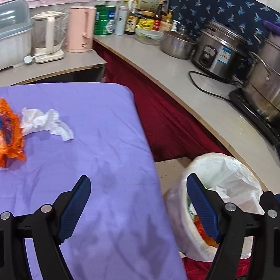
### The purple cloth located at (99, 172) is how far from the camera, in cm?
about 28.8cm

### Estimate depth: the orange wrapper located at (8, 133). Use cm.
about 22.5cm

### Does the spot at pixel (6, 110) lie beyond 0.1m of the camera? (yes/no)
yes

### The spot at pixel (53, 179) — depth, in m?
about 0.251m

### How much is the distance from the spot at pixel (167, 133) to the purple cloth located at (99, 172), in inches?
about 17.6in

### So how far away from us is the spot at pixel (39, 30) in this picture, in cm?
about 46.4cm

